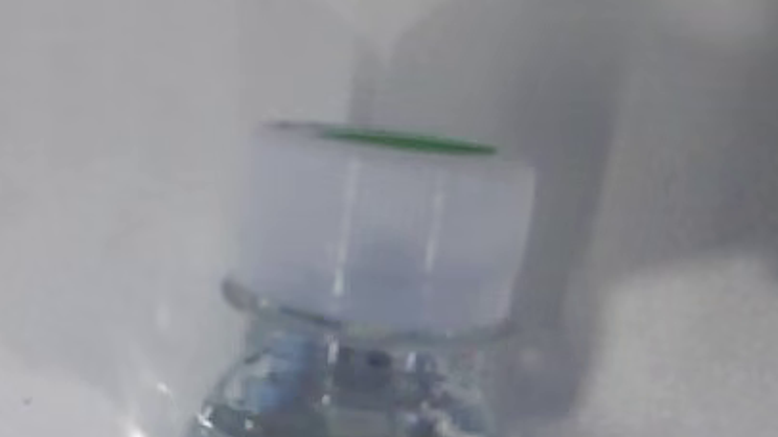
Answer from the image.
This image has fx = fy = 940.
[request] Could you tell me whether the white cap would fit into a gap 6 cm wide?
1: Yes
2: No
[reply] 1
